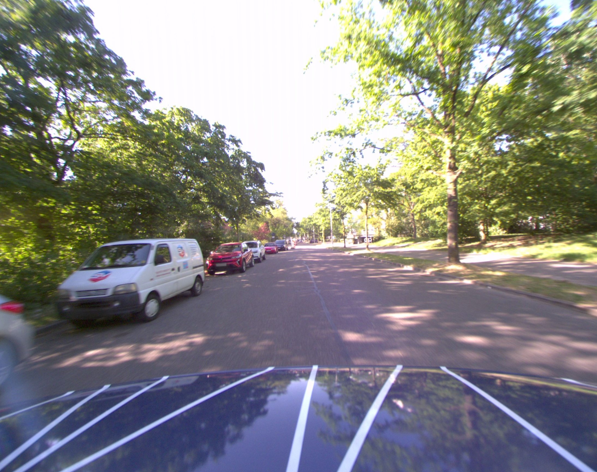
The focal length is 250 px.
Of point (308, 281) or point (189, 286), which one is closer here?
point (189, 286)

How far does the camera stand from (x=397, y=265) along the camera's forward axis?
1310 centimetres

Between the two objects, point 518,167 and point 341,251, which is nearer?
point 518,167

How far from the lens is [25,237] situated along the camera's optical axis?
8.24m

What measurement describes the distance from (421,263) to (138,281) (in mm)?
12596

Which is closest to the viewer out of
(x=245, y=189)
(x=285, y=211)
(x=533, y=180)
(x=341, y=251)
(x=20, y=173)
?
(x=20, y=173)

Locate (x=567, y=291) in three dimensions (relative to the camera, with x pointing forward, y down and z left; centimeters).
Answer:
(578, 141, -681)

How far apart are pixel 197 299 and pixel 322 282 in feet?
14.3

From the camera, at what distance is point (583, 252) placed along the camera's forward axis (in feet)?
34.4

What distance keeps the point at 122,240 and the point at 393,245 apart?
1129 inches

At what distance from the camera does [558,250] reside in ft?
38.1

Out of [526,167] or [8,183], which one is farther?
[526,167]

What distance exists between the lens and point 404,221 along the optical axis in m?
41.9

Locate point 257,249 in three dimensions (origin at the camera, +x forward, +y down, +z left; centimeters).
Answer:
(1864, 96, 298)

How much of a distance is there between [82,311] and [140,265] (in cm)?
189

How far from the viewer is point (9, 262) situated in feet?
21.9

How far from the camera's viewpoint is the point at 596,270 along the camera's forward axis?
26.5ft

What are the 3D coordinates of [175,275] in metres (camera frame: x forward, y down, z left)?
(6.53, 1.01, 3.07)

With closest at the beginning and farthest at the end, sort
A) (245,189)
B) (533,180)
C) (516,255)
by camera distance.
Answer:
1. (516,255)
2. (533,180)
3. (245,189)

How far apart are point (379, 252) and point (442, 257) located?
316 inches

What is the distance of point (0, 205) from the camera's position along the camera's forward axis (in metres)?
7.85

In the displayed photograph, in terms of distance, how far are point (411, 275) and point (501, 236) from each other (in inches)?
779

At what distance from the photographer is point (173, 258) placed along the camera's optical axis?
21.8 ft
